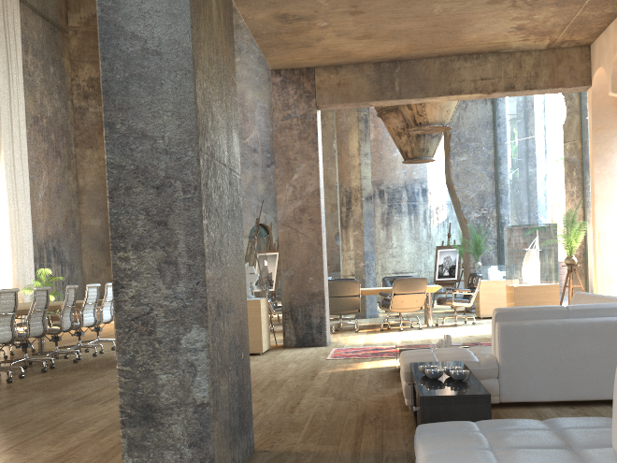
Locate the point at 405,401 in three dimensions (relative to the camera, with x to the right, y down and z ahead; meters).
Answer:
(0.71, 1.26, 6.00)

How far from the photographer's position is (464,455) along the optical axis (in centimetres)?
292

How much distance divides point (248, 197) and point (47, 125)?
20.5ft

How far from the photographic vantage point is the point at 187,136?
3.79 meters

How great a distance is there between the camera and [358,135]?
1753 cm

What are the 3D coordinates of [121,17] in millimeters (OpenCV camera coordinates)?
(-854, -972, 3839)

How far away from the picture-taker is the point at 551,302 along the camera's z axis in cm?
1111

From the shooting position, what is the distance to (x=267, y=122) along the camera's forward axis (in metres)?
26.2

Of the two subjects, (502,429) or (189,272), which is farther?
(189,272)

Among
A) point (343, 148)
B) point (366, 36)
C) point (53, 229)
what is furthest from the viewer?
point (343, 148)

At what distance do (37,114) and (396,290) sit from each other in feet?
46.0

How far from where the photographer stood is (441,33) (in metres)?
10.2

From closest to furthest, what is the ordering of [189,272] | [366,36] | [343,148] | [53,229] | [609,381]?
[189,272] → [609,381] → [366,36] → [53,229] → [343,148]

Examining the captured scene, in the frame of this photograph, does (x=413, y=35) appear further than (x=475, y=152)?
No

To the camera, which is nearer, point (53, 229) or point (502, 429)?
point (502, 429)

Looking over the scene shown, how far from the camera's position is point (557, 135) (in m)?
39.0

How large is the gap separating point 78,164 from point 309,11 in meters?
18.3

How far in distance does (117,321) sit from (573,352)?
11.4 ft

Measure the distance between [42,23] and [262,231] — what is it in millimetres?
8802

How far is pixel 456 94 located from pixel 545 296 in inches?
117

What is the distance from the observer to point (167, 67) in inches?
150

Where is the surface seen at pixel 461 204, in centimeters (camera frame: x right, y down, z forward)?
(324, -56, 1767)

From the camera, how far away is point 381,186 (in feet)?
81.3
